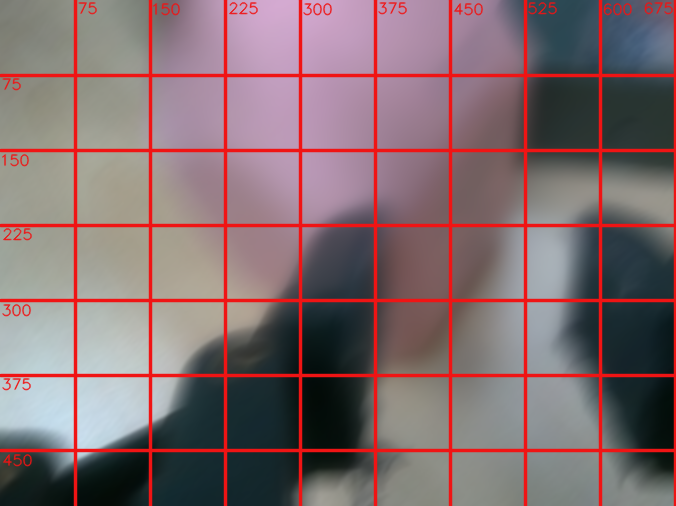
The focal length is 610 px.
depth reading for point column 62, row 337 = 18.6 centimetres
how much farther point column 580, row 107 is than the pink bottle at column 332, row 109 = 5.2 centimetres
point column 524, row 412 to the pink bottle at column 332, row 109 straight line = 9.1 centimetres
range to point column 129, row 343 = 18.1 centimetres
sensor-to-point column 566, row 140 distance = 18.0 centimetres
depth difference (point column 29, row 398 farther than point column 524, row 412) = 2.6 centimetres
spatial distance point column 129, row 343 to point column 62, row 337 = 2.0 centimetres
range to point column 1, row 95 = 25.0 centimetres
